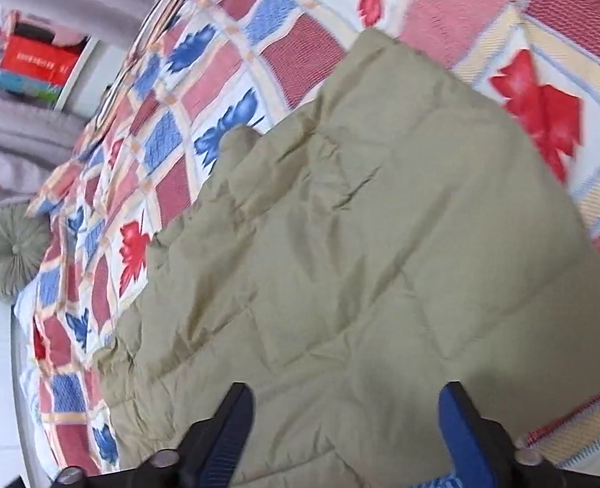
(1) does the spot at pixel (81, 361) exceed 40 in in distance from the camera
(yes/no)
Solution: no
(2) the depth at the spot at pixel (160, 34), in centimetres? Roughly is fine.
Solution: 73 cm
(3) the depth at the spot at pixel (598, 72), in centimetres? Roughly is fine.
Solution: 15 cm
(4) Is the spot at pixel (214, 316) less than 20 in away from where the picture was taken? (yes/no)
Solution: yes
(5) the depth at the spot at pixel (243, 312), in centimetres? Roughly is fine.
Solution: 27 cm
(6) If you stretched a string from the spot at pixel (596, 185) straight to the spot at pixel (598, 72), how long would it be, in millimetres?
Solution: 88 mm
